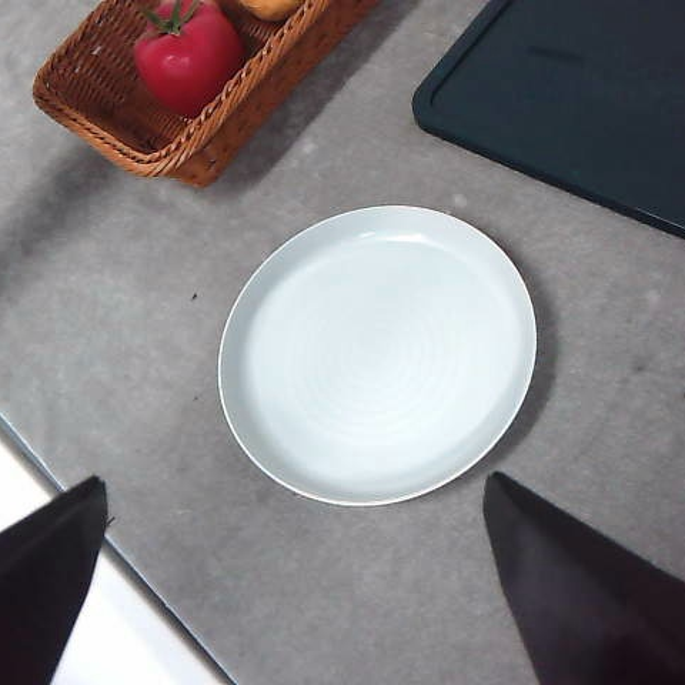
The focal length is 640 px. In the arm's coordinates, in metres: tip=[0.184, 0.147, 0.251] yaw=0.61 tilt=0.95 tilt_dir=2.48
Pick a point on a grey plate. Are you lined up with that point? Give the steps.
Grey plate: pixel (377, 358)
Where the gripper would land, going straight down: (475, 623)
Error right in the image ≈ -0.035 m
Error up in the image ≈ 0.143 m
Image right, in the arm's axes = (cos(yaw), sin(yaw)) = (cos(0.61), sin(0.61)) = (0.820, 0.573)
Image up, in the arm's axes = (-sin(yaw), cos(yaw)) = (-0.573, 0.820)
Move = error right × image right + error up × image up = -0.035 × (0.820, 0.573) + 0.143 × (-0.573, 0.820) = (-0.111, 0.097) m
New position = tip + move = (0.184, 0.147) + (-0.111, 0.097) = (0.073, 0.244) m
Distance to move = √((-0.111)² + 0.097²) = 0.147 m
Lined up (within 0.02 m)? 0.147 ≥ 0.02, so no
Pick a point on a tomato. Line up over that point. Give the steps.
Tomato: pixel (187, 56)
Where the gripper would land, going straight down: (475, 623)
Error right in the image ≈ -0.139 m
Error up in the image ≈ 0.367 m
Image right, in the arm's axes = (cos(yaw), sin(yaw)) = (cos(0.61), sin(0.61)) = (0.820, 0.573)
Image up, in the arm's axes = (-sin(yaw), cos(yaw)) = (-0.573, 0.820)
Move = error right × image right + error up × image up = -0.139 × (0.820, 0.573) + 0.367 × (-0.573, 0.820) = (-0.324, 0.221) m
New position = tip + move = (0.184, 0.147) + (-0.324, 0.221) = (-0.140, 0.368) m
Distance to move = √((-0.324)² + 0.221²) = 0.392 m
Lined up already (within 0.02 m)? 0.392 ≥ 0.02, so no
